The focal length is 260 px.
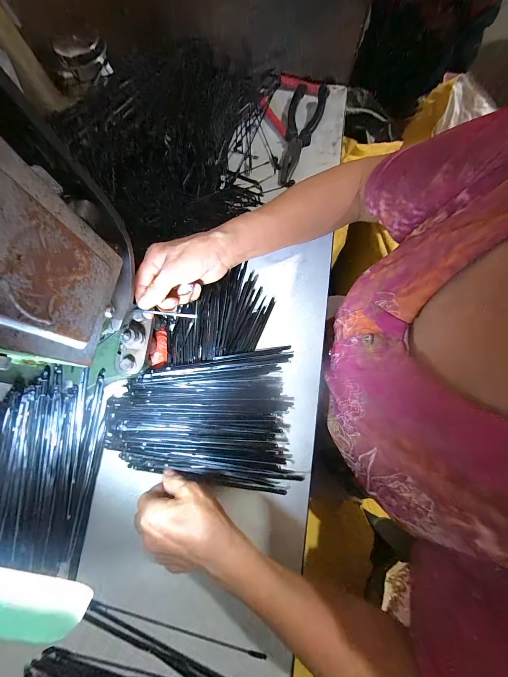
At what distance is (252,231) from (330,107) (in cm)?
33.5

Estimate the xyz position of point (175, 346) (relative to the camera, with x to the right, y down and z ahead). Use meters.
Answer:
(-0.107, 0.011, 0.349)

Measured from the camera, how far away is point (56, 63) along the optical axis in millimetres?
413

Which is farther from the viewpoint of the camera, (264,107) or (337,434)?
(264,107)

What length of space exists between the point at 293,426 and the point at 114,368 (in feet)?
0.772

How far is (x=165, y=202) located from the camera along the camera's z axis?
0.358 m

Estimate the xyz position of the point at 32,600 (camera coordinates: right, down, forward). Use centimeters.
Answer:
(-9.8, 11.6, 11.3)

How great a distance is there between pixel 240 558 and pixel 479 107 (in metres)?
0.943

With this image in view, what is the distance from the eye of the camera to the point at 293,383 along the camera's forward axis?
33.1 centimetres

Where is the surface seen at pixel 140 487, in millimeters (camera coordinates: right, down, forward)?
(-162, 212, 366)

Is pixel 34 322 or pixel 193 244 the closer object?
pixel 34 322

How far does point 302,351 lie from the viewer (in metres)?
0.339

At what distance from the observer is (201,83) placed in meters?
0.438

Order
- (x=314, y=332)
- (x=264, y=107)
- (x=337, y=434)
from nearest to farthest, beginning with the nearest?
(x=337, y=434), (x=314, y=332), (x=264, y=107)

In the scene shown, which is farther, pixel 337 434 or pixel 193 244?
pixel 337 434

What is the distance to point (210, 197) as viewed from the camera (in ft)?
1.275

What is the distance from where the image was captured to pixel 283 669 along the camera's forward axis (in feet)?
0.863

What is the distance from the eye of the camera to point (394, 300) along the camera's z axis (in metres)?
0.224

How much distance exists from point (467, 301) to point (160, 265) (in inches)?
10.86

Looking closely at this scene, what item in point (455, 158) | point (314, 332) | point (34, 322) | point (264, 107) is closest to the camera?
point (34, 322)

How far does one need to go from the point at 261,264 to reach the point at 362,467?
11.04 inches

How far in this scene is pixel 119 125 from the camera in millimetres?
374

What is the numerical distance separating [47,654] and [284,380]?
0.386 m
